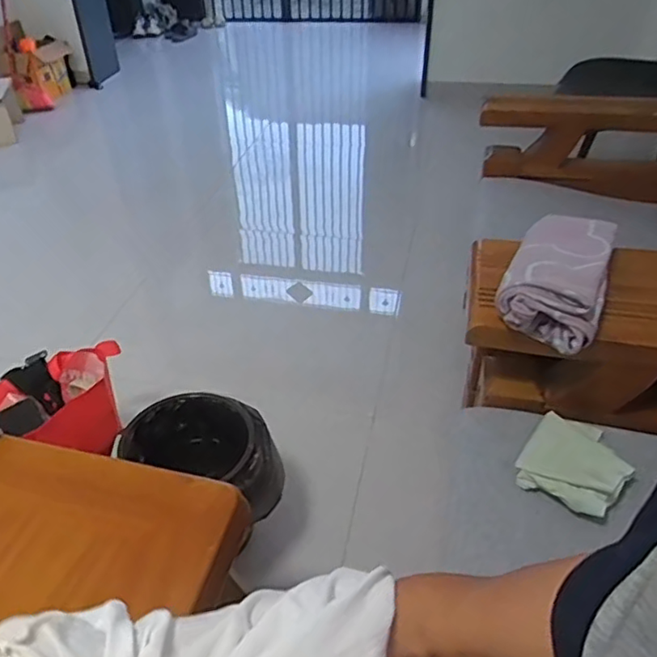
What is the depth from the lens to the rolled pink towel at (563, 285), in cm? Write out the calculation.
Edge pixels: (594, 219), (559, 353)
Physical size across the view ≈ 17.4 cm
Apparent size = √((594 − 559)² + (353 − 219)²) = 138 px
Focal length ≈ 600 px
Distance from the camera = focal length × physical size / apparent size = 600 × 17.4 / 138 = 75.7 cm
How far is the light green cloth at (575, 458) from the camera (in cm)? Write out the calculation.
Edge pixels: (525, 443), (624, 488)
Physical size across the view ≈ 13.0 cm
Apparent size = √((624 − 525)² + (488 − 443)²) = 109 px
Distance from the camera = focal length × physical size / apparent size = 600 × 13.0 / 109 = 71.6 cm
